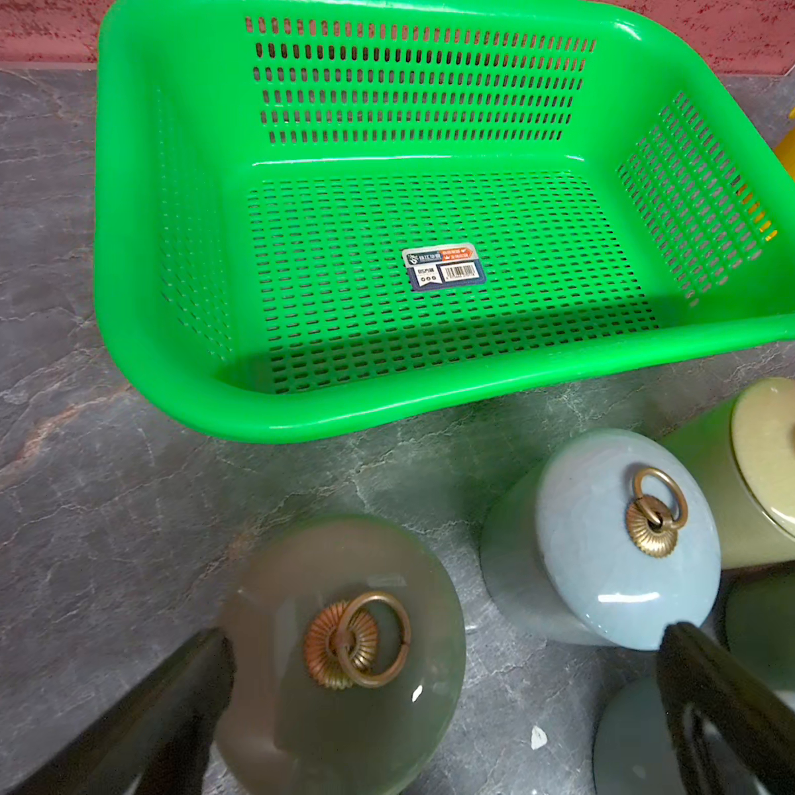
Question: What tool-frame translation puts the tip on the green basket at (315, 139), in cm? Format: JSON Positive means right and down and forward.
Answer: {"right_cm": -9.3, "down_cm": -9.6, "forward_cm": 30.1}

Question: does the tea canister at (778, 454) fall within 10cm of gripper tips
Format: JSON
Answer: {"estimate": false}

